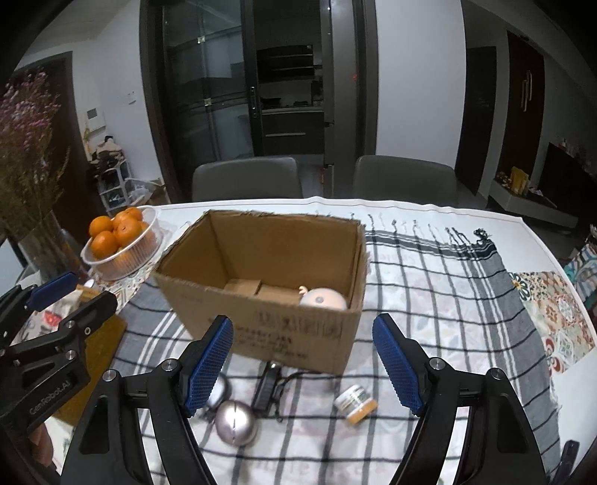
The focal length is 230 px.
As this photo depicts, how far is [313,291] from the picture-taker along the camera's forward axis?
0.334 meters

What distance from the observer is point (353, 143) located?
1.467 m

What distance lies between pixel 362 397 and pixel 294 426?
9.2cm

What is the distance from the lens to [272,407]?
24.6 centimetres

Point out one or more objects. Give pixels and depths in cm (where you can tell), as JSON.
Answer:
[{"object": "open cardboard box", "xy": [269, 283], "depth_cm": 39.6}, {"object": "pale round toy", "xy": [322, 298], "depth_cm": 32.0}, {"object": "cord", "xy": [281, 385]}, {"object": "small jar", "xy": [355, 402], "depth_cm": 21.5}]

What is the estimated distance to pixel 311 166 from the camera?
280.7cm

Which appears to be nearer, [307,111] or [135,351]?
[135,351]

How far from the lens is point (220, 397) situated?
237mm

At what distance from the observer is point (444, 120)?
1.044m

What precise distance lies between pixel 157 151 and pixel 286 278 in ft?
5.407

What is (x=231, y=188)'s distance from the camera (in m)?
0.683

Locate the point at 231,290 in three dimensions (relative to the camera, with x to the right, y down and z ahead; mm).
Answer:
(-123, 59, 390)

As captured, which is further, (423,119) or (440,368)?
(423,119)

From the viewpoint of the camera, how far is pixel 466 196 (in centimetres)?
224.3

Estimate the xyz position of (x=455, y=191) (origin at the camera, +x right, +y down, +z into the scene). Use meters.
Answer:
(0.511, -0.218, 0.621)

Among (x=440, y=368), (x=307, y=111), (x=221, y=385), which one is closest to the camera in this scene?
(x=440, y=368)

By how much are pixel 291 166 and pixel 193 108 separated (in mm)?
1225

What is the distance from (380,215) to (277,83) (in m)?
3.353
